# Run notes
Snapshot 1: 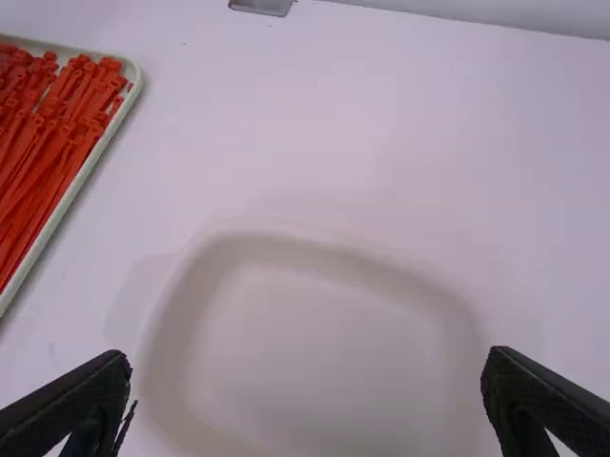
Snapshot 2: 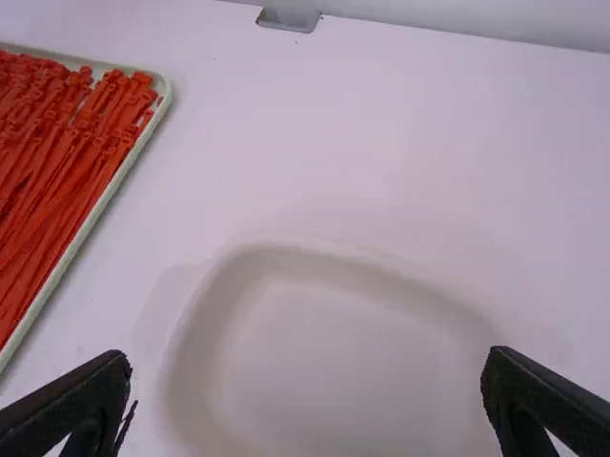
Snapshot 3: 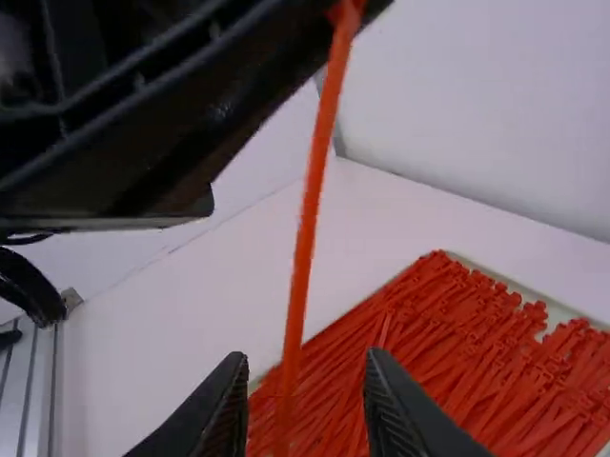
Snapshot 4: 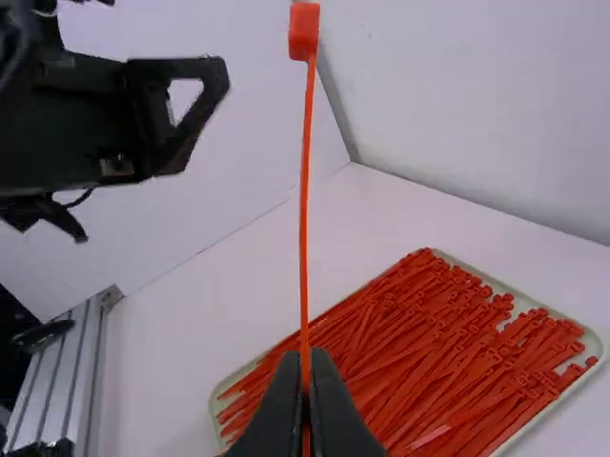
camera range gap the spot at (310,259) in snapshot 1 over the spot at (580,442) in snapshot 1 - 17.9 centimeters
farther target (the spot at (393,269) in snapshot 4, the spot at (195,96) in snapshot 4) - the spot at (195,96) in snapshot 4
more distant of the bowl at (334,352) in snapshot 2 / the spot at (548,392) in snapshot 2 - the bowl at (334,352) in snapshot 2
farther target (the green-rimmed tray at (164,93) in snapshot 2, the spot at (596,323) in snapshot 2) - the green-rimmed tray at (164,93) in snapshot 2
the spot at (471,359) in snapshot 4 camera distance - 37.4 centimeters
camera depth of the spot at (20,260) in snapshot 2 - 28.2 centimeters
